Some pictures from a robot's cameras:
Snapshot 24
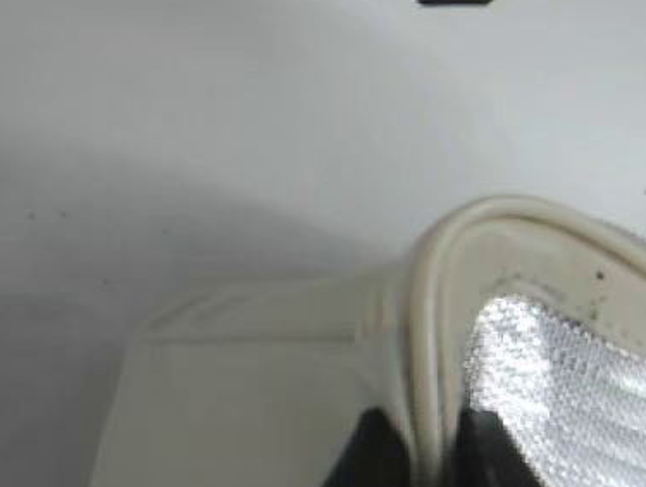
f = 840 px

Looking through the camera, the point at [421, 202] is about 31.3 centimeters away.
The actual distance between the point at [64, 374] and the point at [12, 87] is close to 9.5 centimeters.
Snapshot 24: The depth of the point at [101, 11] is 30.4 centimeters.
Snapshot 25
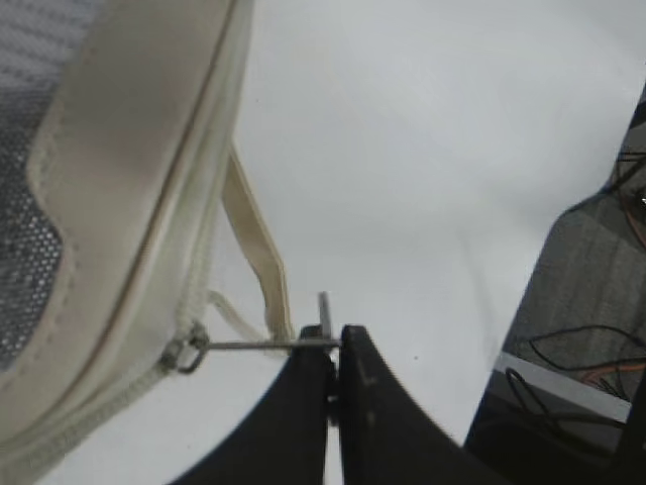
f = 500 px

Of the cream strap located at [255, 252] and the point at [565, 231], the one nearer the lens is the cream strap located at [255, 252].
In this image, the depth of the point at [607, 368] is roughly 111.2 centimeters.
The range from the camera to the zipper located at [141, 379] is 22.9 centimeters.
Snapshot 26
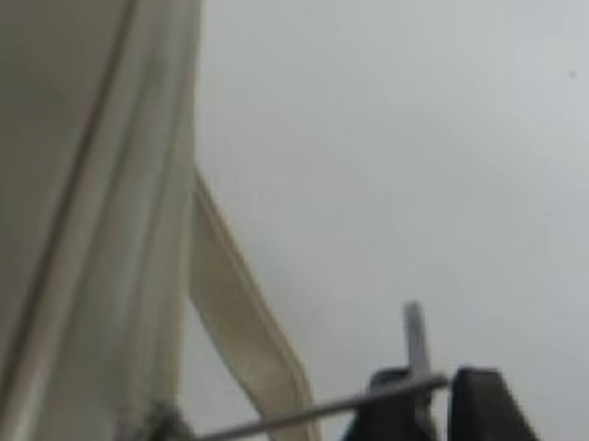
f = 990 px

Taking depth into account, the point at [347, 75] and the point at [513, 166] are 5.5 centimeters apart.
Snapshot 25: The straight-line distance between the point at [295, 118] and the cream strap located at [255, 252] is 7.9 centimeters.
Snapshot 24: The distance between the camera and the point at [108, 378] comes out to 26.8 centimeters.
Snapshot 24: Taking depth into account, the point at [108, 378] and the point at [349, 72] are 14.1 centimeters apart.
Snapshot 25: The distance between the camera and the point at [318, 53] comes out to 29.1 centimeters.
